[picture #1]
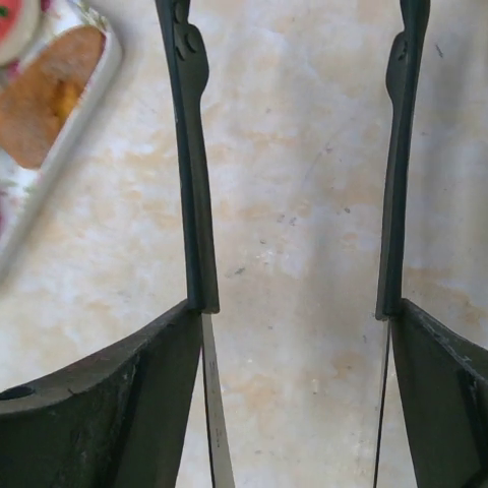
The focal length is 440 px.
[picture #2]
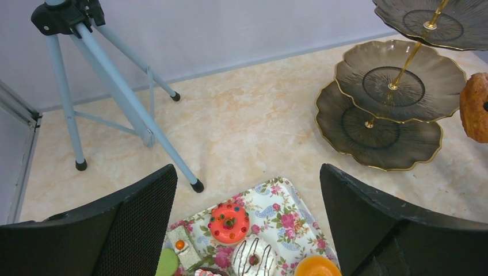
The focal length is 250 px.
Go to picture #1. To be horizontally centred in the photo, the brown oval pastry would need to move right.
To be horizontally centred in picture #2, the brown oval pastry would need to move left.
